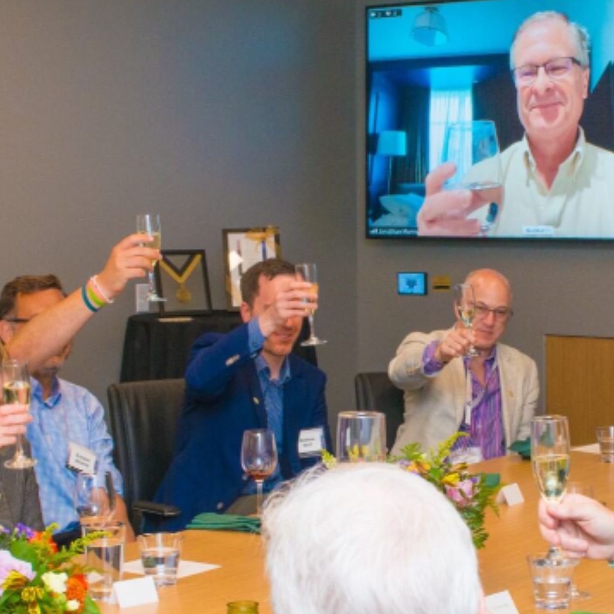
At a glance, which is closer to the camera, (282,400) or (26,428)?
(26,428)

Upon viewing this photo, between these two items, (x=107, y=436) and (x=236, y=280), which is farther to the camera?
(x=236, y=280)

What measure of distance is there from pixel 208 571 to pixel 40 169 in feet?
13.6

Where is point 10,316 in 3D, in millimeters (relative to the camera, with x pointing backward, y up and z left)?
(-4947, -30, 909)

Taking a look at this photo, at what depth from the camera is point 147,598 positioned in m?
3.36

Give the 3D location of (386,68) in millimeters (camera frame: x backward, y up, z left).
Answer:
(-9136, 1317, -440)

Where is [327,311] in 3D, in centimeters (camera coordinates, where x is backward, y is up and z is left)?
(-920, -3, -11)

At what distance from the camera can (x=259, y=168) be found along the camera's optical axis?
8737mm

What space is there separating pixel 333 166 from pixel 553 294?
58.3 inches

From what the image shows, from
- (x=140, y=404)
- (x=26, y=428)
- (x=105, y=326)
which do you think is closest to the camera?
(x=26, y=428)

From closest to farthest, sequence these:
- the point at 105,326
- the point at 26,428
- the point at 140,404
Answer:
the point at 26,428
the point at 140,404
the point at 105,326

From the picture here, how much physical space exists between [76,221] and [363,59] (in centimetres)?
238

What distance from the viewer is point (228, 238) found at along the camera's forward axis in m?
8.36

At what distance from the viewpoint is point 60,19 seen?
7.58 metres

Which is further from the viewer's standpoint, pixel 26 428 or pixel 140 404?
pixel 140 404

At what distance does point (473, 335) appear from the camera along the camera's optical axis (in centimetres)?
517

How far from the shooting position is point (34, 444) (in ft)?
14.9

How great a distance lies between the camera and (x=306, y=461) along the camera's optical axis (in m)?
5.17

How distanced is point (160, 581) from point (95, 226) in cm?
443

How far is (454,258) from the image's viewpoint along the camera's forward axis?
9.06 m

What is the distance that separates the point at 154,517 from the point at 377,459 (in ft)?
4.87

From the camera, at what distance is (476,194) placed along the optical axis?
8.83 m

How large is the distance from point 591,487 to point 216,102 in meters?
4.24
